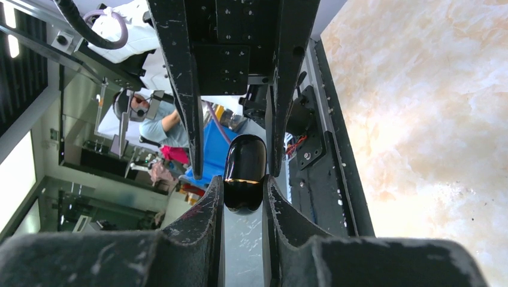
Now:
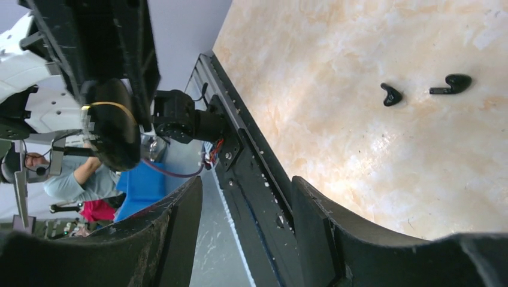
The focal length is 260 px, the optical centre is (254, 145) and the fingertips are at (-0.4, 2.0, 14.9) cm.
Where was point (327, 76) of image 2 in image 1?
[458, 111]
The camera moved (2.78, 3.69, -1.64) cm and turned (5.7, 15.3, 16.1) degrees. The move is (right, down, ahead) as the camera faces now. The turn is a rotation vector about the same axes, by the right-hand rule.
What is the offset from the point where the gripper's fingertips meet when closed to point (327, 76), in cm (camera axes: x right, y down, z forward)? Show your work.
In image 1: (458, 111)
Lens distortion: small
With the camera's turn undone = (458, 111) rotated by (-5.7, -15.3, -16.1) degrees = (351, 102)
Shift in y = 102 - 76 = 26 px
Pixels from centre = 102 - 145 = -43 px
Depth = (focal length * move down - pixels from centre * move ahead) / shift = (260 * 3.69 - (-43) * (-1.64)) / 26 = (959.4 - 70.52) / 26 = 888.88 / 26 = 34.2 cm
Right of the camera ~ 9.8 cm
Down from the camera ~ -9.1 cm
Offset = (right, down, depth) - fingertips = (9.8, -9.1, 34.2) - (-0.4, 2.0, 14.9) = (10.2, -11.1, 19.3) cm
If I closed now, would that point be between the fingertips? no
